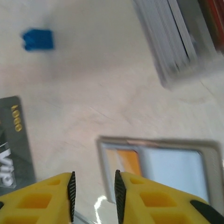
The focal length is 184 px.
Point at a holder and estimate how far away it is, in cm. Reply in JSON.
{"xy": [157, 143], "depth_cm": 21.4}
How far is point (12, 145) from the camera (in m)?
0.117
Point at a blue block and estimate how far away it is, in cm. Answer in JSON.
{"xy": [38, 39], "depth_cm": 29.4}
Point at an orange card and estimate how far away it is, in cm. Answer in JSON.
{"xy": [129, 161], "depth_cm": 24.9}
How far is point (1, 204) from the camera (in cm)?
6.1
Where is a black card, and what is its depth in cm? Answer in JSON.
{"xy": [3, 140], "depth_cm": 11.8}
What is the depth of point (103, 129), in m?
0.274
